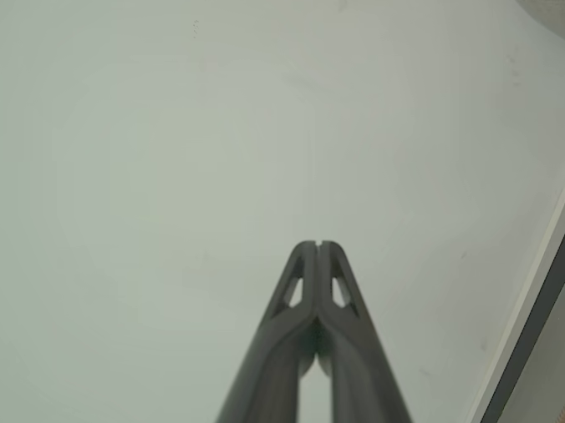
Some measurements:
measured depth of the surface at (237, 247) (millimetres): 635
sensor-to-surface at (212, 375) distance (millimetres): 764
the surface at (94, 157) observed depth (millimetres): 573
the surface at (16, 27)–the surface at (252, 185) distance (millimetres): 331
